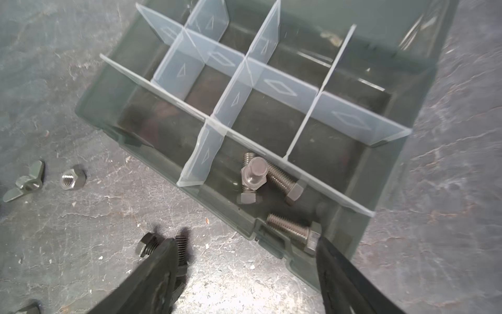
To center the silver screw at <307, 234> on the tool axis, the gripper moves 57 mm to the right and 49 mm down.
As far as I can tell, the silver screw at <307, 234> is 160 mm from the camera.
